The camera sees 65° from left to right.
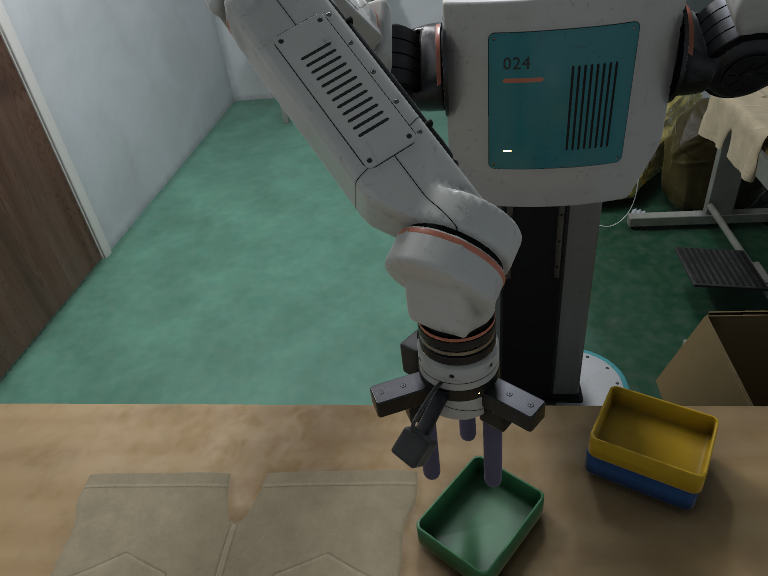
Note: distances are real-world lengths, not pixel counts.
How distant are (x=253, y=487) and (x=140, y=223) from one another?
100.60 inches

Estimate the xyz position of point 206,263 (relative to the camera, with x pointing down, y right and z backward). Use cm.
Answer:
(-10.5, -76.1, -260.2)

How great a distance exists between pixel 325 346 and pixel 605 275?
1063mm

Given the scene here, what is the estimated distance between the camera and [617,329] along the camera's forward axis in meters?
2.007

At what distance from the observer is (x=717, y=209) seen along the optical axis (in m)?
2.377

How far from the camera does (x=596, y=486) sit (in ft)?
2.118

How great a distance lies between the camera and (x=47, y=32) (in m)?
2.391

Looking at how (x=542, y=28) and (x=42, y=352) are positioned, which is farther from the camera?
(x=42, y=352)

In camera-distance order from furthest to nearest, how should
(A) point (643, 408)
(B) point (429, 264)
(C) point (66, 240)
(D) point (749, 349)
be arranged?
(C) point (66, 240)
(D) point (749, 349)
(A) point (643, 408)
(B) point (429, 264)

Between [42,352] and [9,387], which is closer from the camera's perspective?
[9,387]

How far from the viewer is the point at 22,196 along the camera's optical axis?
2.239 m

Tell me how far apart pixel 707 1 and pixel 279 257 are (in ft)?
8.713

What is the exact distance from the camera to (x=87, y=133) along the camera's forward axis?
2.629 meters

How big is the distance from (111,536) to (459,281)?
50.2cm

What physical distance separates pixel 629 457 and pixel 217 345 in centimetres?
175.6

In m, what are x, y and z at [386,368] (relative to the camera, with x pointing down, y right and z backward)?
(0.261, 0.008, -1.971)

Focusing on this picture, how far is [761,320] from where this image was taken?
138.9 centimetres

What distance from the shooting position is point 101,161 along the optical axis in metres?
2.725

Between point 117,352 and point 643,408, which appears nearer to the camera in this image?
point 643,408

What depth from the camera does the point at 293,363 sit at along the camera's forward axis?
2036 mm

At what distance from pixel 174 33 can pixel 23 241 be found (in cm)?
175.5

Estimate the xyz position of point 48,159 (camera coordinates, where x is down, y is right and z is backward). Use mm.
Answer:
(-504, -1317, -2383)

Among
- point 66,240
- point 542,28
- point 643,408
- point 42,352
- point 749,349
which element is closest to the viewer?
point 643,408
